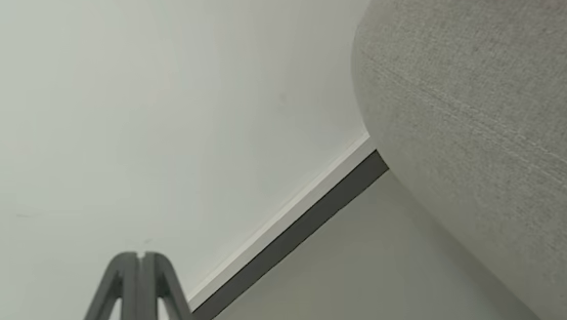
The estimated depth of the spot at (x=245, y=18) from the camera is 25.6 in.
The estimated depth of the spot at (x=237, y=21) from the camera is 25.5 in.
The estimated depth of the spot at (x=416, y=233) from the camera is 28.2 in.
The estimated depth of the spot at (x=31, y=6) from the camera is 21.8 in.
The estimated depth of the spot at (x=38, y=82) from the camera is 23.3 in.
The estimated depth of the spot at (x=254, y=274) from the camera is 33.0 in.
